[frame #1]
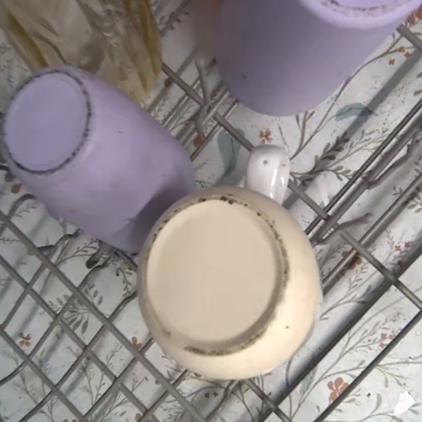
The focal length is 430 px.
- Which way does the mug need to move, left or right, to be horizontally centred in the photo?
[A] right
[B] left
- A
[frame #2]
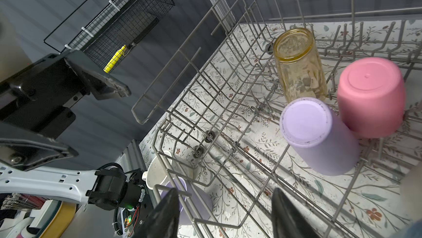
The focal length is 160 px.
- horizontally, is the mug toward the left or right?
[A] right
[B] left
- A
